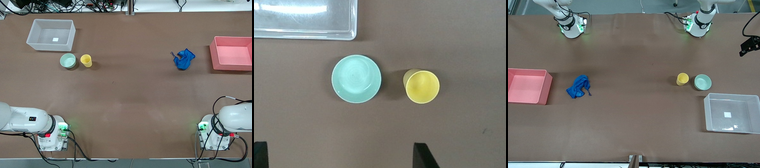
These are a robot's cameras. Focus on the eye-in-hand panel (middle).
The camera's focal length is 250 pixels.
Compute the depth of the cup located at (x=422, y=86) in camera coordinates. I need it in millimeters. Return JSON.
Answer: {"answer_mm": 616}
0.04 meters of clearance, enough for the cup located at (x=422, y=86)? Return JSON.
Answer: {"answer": false}
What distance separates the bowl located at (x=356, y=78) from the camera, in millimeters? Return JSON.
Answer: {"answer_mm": 643}
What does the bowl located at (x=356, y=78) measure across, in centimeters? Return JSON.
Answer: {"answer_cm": 12.5}
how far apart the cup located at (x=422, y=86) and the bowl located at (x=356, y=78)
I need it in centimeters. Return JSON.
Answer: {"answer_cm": 16.7}
